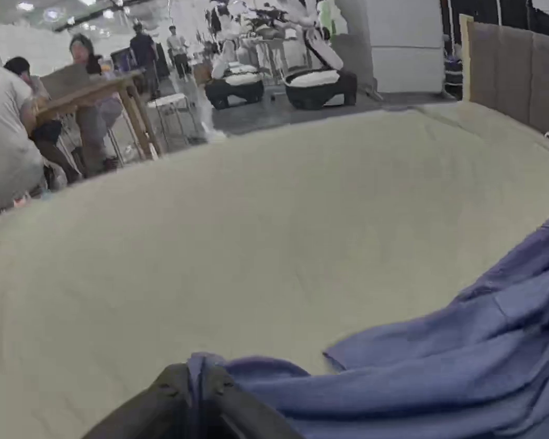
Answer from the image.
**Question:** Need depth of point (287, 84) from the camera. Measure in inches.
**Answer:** 111.7 in

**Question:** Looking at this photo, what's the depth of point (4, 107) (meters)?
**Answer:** 0.858 m

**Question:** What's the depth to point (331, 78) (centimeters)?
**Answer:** 268.7 cm

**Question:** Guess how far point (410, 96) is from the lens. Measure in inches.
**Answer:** 117.3 in

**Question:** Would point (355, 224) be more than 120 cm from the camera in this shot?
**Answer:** No

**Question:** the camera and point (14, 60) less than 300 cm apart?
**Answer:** Yes

